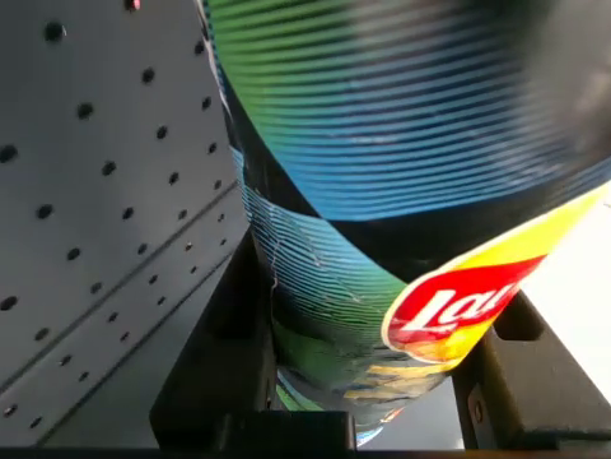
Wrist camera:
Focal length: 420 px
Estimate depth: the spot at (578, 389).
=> Around 6.8 centimeters
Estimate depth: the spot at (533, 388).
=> Around 6.9 centimeters
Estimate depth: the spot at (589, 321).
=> Around 24.3 centimeters
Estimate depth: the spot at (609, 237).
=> Around 29.0 centimeters
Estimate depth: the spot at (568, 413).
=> Around 6.5 centimeters
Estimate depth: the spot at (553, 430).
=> Around 6.2 centimeters
